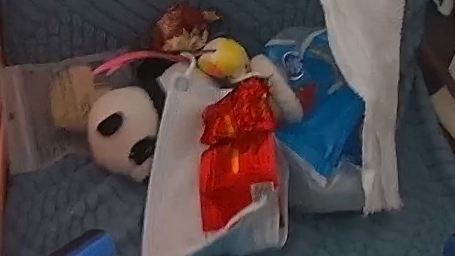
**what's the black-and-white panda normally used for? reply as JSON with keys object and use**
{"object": "panda plush", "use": "soft toy for playing with or cuddling"}

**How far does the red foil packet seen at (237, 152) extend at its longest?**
3.4 in

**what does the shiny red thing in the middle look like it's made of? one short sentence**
It looks like shiny foil or plastic wrapper film.

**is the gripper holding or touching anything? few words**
nothing that I can see

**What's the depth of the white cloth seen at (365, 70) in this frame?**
14.6 in

